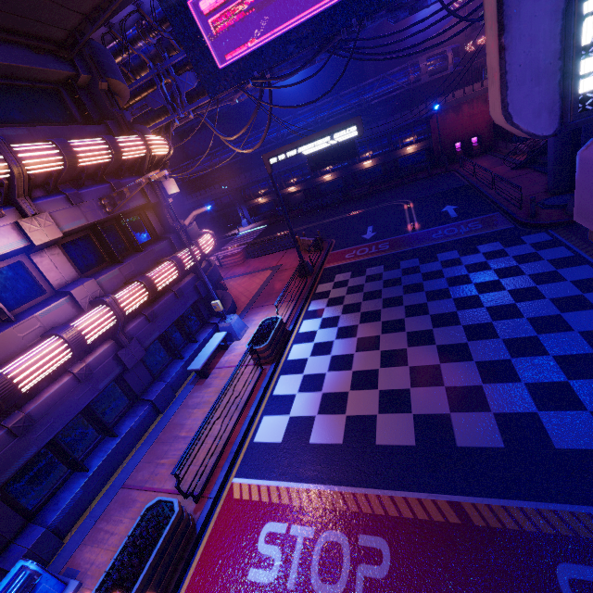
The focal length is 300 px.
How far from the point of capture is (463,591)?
4.81 m

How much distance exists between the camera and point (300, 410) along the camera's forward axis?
9.36 meters

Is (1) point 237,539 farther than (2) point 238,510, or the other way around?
(2) point 238,510

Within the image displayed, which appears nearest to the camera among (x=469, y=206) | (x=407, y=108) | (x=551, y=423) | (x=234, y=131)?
(x=551, y=423)

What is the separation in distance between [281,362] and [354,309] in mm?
4208

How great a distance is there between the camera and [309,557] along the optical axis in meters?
5.92

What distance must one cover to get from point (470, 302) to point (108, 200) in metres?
13.9

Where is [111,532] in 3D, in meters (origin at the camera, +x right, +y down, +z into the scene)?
(-4.78, 6.10, 7.67)

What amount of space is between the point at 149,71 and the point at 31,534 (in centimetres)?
2011

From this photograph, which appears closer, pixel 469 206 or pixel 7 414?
pixel 7 414

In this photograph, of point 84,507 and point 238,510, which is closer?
point 238,510

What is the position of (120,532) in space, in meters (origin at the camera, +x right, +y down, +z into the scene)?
(-4.49, 6.03, 7.58)

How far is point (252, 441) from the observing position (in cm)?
893

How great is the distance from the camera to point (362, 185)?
37.3 m

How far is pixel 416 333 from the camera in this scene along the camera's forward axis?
35.0 ft

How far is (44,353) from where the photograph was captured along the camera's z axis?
7566 mm

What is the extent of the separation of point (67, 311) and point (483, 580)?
456 inches

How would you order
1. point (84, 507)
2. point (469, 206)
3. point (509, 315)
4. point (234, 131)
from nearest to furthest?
1. point (84, 507)
2. point (509, 315)
3. point (469, 206)
4. point (234, 131)

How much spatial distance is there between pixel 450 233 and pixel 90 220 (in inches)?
686

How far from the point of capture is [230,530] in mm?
6891

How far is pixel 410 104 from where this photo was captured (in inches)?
1355

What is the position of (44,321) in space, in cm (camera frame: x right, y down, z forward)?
(-714, 72, 841)

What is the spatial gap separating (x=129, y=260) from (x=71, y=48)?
24.8 ft
